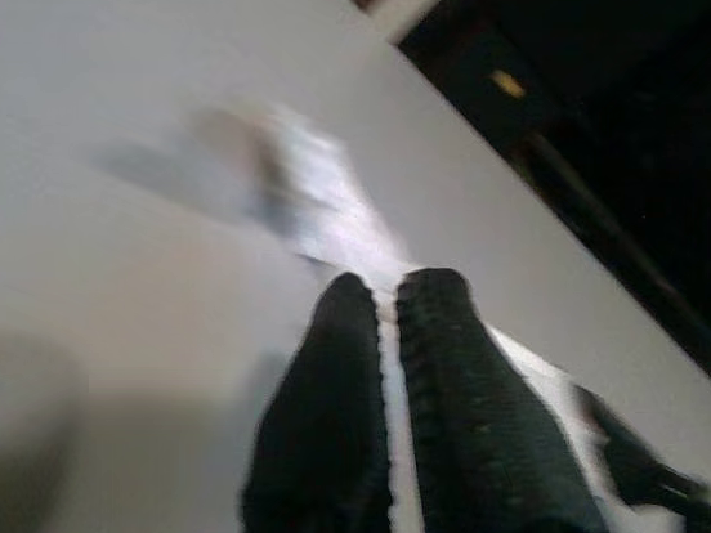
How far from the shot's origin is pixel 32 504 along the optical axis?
0.084 metres

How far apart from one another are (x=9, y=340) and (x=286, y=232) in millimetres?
97

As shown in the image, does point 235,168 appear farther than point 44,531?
Yes

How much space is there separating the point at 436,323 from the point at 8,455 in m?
0.074

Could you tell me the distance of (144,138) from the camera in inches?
6.04

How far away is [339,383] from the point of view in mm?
67

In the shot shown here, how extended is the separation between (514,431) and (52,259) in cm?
9.9

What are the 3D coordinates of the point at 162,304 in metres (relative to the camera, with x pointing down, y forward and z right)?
(0.009, 0.126, -0.047)

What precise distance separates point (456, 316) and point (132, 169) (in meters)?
0.107

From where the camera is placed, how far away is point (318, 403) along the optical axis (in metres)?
0.065

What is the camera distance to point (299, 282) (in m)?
0.172

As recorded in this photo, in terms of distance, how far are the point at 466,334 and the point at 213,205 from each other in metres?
0.109

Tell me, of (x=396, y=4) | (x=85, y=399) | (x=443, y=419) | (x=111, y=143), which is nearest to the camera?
(x=443, y=419)

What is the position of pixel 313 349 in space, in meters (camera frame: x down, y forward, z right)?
(0.012, 0.075, -0.006)

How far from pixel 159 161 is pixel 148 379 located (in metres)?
0.070

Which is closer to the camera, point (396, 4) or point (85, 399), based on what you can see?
point (85, 399)

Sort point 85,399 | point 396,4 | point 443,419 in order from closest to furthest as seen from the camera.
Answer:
point 443,419 → point 85,399 → point 396,4

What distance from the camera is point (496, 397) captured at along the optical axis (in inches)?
2.49

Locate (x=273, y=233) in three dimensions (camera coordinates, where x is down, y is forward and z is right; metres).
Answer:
(-0.011, 0.174, -0.027)

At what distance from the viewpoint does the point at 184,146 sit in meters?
0.165

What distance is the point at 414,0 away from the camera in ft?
2.898

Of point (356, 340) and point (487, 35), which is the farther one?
point (487, 35)

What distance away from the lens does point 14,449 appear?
8.7 centimetres
